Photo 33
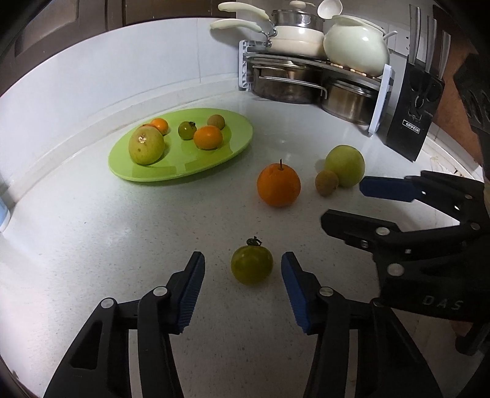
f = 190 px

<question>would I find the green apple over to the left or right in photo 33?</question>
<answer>right</answer>
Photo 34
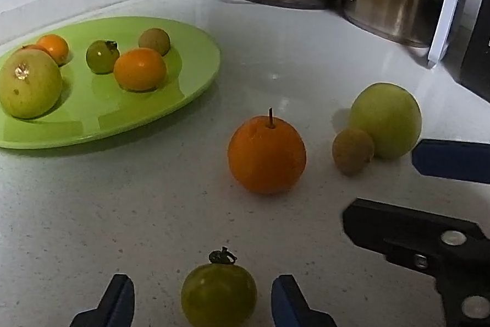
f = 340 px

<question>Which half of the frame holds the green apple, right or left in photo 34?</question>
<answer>right</answer>
